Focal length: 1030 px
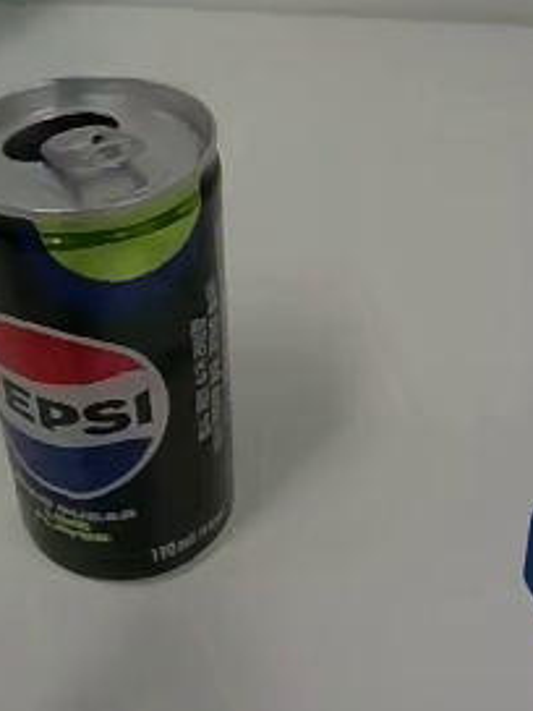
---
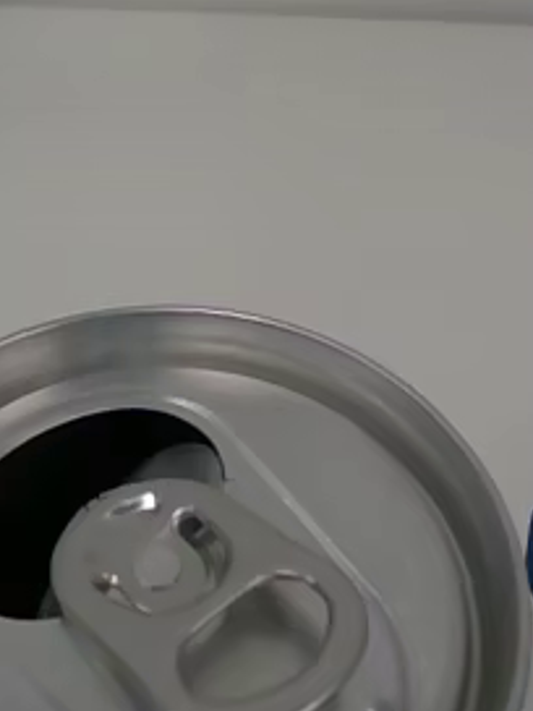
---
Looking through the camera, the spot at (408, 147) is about 0.30 m away.
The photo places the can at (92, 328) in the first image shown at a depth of 0.19 m.
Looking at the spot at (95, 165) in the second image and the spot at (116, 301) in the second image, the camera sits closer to the spot at (116, 301) in the second image.
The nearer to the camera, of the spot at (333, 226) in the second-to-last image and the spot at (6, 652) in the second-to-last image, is the spot at (6, 652) in the second-to-last image.
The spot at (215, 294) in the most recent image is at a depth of 0.25 m.
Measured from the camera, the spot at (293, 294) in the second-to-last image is 0.32 m away.
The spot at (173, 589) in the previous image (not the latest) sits 0.24 m from the camera.
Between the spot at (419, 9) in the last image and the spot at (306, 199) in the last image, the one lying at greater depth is the spot at (419, 9) in the last image.
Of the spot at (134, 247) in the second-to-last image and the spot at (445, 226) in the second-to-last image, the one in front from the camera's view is the spot at (134, 247) in the second-to-last image.
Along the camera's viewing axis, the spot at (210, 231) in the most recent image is 0.27 m out.
